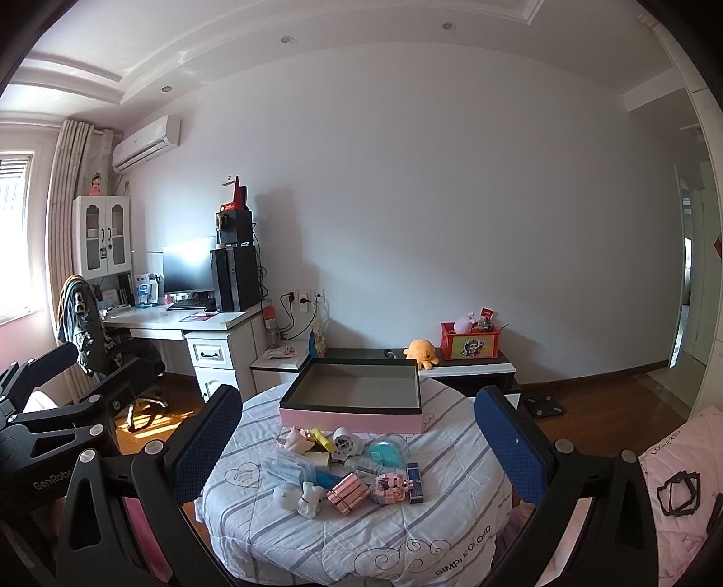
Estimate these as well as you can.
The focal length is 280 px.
camera range to the surface at <528, 270>: 156 cm
true distance the surface at <528, 270> to the surface at <563, 181>: 74 cm
the surface at <561, 156> distance from lens: 135 cm
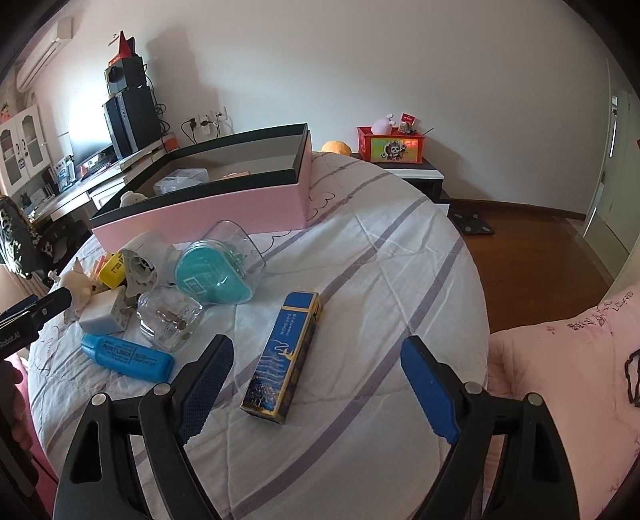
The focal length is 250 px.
camera range to the surface at <198, 242>: 15 cm
true distance the surface at <281, 229> to the surface at <395, 438>: 19 cm
the surface at <395, 438> distance from lens: 10 cm
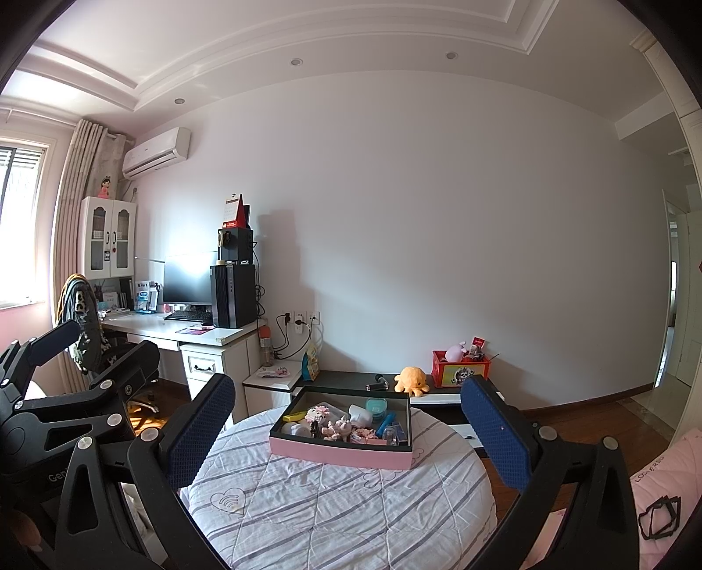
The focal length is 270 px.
camera range to the surface at <220, 145>: 173 cm
true distance the surface at <220, 145> to the surface at <141, 271>: 132 cm
the surface at <116, 315> distance from lens: 165 cm
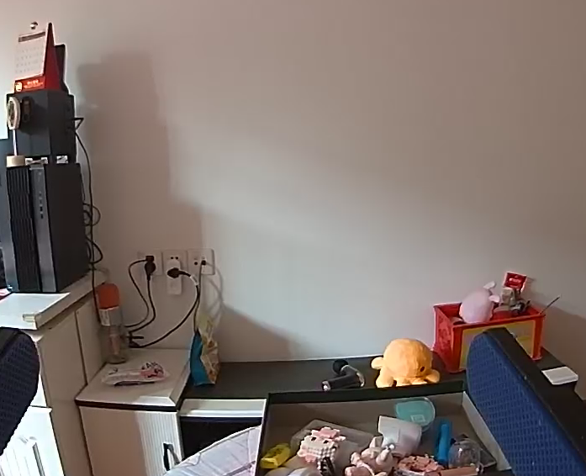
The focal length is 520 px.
camera range to the surface at <329, 373>: 159 cm
true distance the surface at <329, 373> to the surface at <244, 381>: 26 cm
the surface at <277, 125> distance from lens: 164 cm
